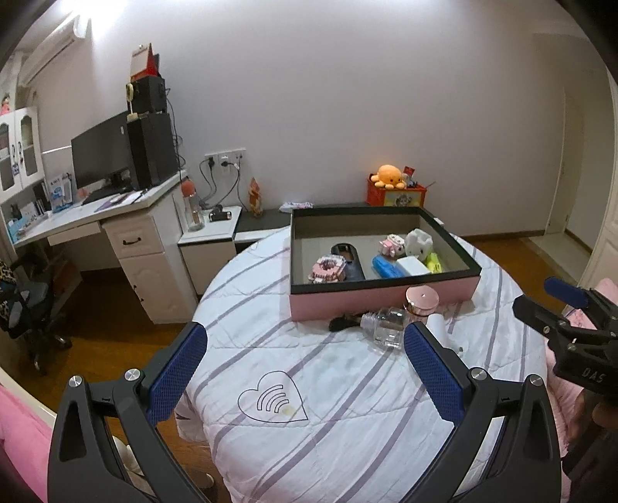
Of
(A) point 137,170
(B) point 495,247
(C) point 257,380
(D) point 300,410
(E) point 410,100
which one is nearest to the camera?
(D) point 300,410

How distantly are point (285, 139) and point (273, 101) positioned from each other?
242 millimetres

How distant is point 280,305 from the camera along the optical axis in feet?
1.057

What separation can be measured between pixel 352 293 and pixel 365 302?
24 millimetres

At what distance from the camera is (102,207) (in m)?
0.820

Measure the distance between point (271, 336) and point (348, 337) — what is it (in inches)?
3.67

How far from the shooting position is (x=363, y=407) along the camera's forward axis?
19.3 centimetres

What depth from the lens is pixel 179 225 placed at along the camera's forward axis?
110.9cm

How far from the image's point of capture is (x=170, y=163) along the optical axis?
1.065 meters

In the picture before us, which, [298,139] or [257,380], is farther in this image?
[298,139]

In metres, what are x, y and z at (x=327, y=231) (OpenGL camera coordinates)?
(0.049, 0.045, -0.480)

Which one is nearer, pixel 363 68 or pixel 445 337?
pixel 445 337

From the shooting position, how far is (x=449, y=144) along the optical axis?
131.7 cm

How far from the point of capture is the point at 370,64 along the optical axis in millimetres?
1014

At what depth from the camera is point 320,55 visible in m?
0.977

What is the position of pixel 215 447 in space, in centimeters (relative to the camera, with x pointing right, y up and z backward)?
(-8.6, -18.9, -16.4)

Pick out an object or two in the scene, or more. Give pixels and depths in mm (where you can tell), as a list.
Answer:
- clear glass bottle (386,327)
- orange plush (388,176): 1219 mm
- pink-capped jar (421,302): 250 mm
- white desk (92,216)

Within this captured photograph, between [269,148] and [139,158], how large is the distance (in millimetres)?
717
